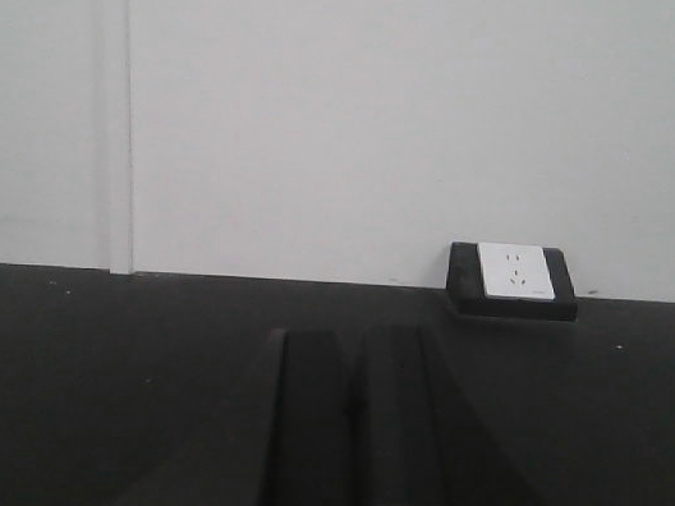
camera range to pixel 317,175 (cm) ... 81.7
camera range to pixel 623,373 (cm) ... 66.8
camera range to pixel 370,348 (cm) ... 10.7
camera range to pixel 552,415 (cm) ... 58.0
camera range to pixel 655,502 (cm) ... 47.6
